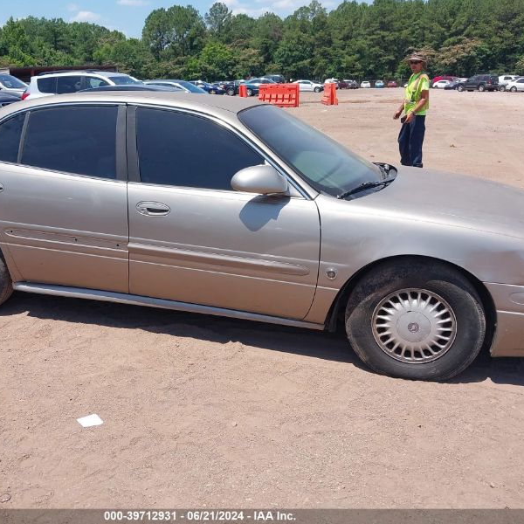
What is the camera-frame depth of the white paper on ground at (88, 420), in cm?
328.3
